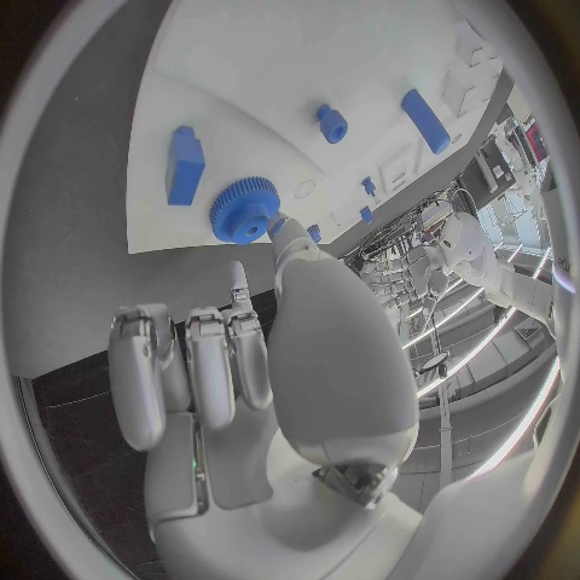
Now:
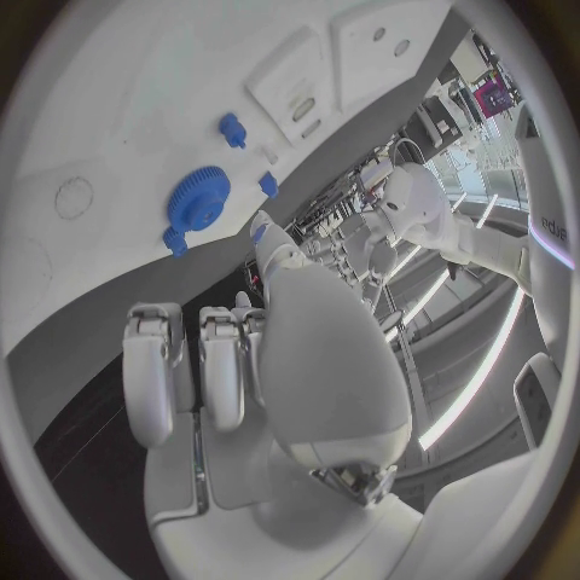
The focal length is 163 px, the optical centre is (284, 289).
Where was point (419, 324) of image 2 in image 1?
[462, 382]
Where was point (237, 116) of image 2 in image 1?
[369, 175]
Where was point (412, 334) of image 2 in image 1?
[453, 392]
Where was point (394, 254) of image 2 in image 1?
[447, 281]
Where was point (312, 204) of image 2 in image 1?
[378, 234]
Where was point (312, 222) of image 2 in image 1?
[375, 251]
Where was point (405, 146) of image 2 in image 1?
[460, 195]
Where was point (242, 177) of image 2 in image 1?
[354, 205]
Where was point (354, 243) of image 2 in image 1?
[417, 268]
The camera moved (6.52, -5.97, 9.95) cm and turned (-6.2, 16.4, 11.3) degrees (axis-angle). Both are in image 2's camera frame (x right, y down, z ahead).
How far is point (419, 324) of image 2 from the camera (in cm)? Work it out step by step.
Same point in image 1: (462, 382)
Lens distortion: too large to triangulate
Depth by eye ~ 290.1 cm
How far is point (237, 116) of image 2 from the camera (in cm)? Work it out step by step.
Same point in image 1: (369, 175)
Lens distortion: too large to triangulate
Depth by eye ~ 8.7 cm
